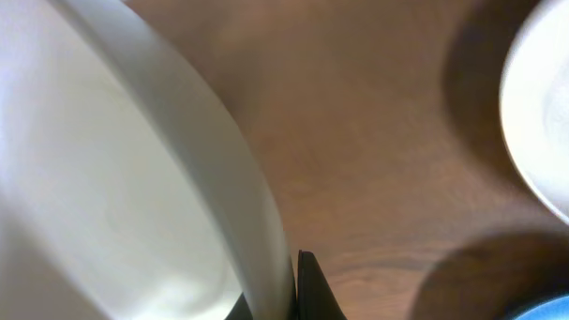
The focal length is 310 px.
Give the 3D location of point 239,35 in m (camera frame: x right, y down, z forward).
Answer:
(-0.051, -0.141, 0.342)

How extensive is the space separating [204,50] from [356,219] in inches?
10.05

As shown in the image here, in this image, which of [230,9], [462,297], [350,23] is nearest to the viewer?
[462,297]

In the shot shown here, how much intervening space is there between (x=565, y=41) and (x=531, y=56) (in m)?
0.04

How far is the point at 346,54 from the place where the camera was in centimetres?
30.0

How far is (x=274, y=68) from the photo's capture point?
32.4 cm

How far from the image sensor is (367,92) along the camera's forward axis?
0.29 m

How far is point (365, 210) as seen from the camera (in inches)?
11.01

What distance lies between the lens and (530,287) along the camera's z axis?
0.769 ft

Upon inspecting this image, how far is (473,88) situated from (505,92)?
51 millimetres

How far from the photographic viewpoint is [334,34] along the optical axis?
306 millimetres

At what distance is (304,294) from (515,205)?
0.25 m

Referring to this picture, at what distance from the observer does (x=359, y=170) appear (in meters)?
0.28

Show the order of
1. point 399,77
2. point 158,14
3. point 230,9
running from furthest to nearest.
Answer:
point 158,14, point 230,9, point 399,77

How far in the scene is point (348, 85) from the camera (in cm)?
29.6

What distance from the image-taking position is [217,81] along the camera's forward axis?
346mm

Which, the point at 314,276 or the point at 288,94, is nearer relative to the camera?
the point at 314,276

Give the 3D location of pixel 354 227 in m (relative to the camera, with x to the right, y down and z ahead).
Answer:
(0.065, 0.062, 0.281)

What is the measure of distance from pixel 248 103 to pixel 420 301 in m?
0.25

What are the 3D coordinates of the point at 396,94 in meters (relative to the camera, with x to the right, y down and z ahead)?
(0.104, -0.060, 0.281)

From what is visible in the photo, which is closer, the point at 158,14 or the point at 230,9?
the point at 230,9

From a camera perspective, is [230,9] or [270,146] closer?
[270,146]

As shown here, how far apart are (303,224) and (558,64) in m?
0.24
